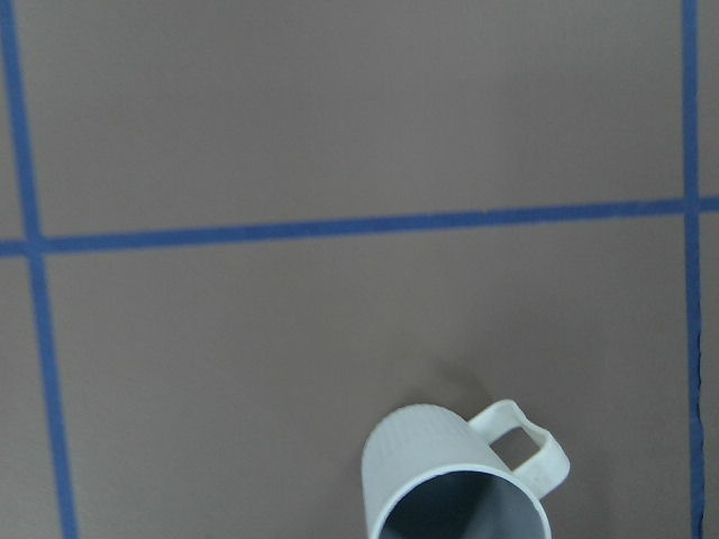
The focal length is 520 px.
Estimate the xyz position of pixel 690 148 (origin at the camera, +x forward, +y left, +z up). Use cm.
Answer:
(35.7, -22.6, 8.5)

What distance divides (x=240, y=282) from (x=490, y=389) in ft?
0.607

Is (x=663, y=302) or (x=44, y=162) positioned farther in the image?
(x=663, y=302)

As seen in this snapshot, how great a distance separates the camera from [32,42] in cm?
33.2

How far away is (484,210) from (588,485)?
0.203m

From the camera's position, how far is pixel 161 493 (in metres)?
0.354

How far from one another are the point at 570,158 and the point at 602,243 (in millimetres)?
62

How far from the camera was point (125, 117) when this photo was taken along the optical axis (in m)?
0.337

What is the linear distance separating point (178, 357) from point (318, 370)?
94mm

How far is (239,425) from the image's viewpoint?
0.354m

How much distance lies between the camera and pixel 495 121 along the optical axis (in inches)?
13.83

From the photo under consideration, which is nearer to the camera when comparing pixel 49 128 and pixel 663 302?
pixel 49 128

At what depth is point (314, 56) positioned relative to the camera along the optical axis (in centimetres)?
34.1

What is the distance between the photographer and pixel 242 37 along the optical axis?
337 millimetres

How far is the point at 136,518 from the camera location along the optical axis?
355 millimetres

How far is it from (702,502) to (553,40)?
0.335 m

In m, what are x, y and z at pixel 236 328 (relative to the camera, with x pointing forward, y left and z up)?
(0.352, 0.083, -0.038)

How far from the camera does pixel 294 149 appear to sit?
34.4 centimetres

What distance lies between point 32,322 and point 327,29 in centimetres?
27.4

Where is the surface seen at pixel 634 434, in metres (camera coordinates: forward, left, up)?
(0.362, -0.190, -0.112)
